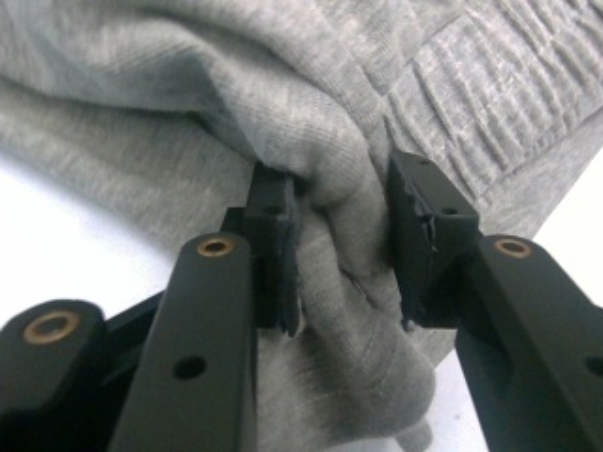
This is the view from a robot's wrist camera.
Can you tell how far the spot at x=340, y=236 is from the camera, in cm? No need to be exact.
9 centimeters
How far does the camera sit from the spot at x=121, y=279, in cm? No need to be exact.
10 centimeters
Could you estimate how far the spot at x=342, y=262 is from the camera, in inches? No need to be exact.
4 inches
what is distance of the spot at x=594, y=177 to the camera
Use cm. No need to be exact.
15 centimeters
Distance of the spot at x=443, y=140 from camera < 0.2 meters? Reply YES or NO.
YES
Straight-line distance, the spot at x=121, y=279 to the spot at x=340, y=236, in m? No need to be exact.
0.05 meters
